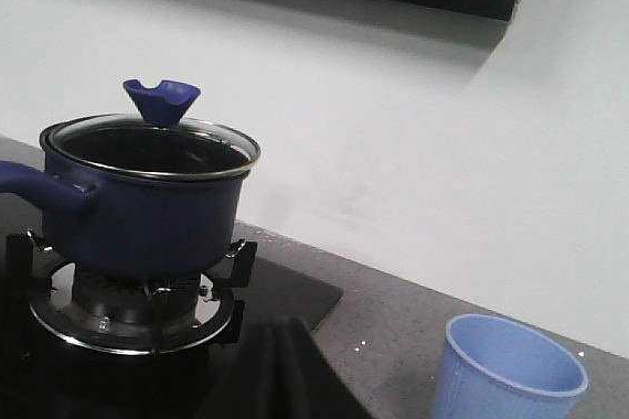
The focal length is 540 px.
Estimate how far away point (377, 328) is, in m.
0.537
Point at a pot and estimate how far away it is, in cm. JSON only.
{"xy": [135, 192], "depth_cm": 37.8}
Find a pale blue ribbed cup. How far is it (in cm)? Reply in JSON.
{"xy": [510, 384], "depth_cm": 29.5}
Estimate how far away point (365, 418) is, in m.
0.070
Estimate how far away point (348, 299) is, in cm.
57.8
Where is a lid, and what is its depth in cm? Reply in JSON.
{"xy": [211, 153], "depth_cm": 45.1}
